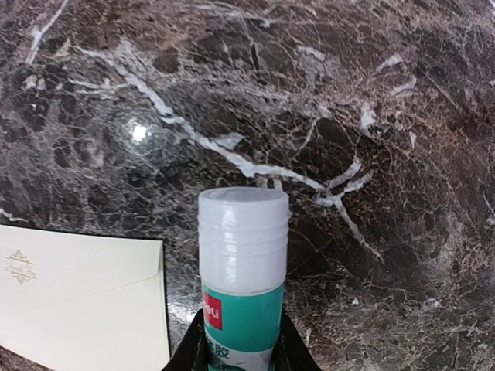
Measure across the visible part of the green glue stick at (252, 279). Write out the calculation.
Physical size ≈ 2.1 cm
Edges: (201, 279), (284, 279)
Size in the image = 284 − 201 = 83 px
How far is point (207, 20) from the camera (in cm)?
13.4
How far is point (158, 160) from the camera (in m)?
0.133
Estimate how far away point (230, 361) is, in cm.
6.4
